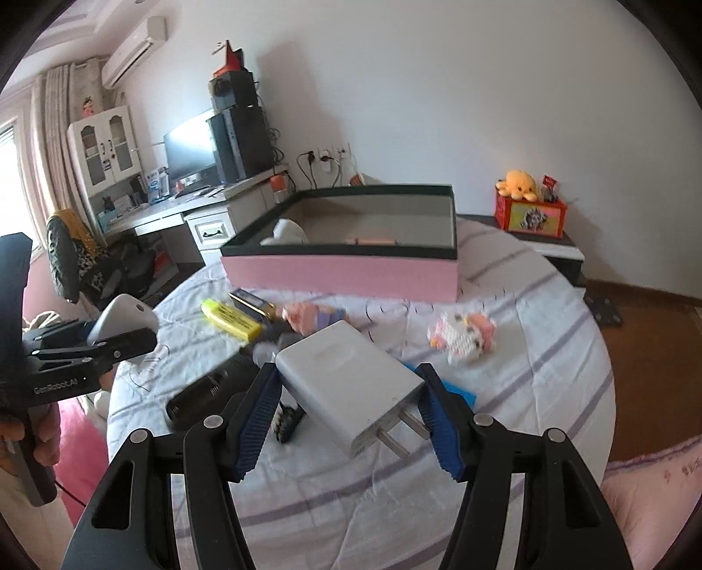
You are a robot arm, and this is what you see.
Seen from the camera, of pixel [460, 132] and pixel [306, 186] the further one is pixel [306, 186].
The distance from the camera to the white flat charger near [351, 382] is 9.4 centimeters.
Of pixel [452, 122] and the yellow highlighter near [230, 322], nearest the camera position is the yellow highlighter near [230, 322].
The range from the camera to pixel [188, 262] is 211.5 centimeters.
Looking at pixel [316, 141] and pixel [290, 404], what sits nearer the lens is pixel [290, 404].
